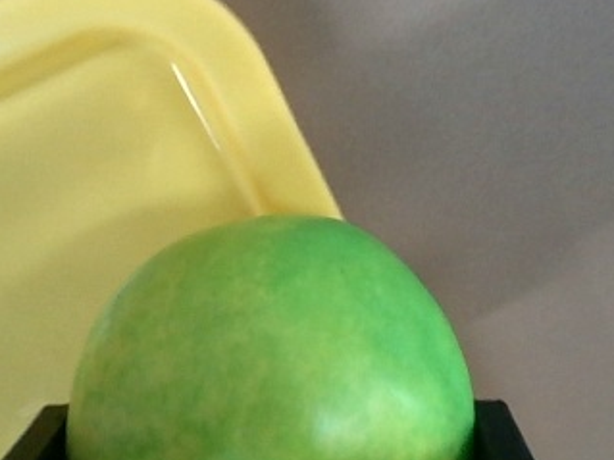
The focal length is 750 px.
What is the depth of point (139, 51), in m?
0.186
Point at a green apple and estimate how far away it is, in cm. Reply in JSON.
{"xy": [270, 420], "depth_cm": 12.7}
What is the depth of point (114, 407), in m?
0.132
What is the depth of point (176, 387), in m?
0.129
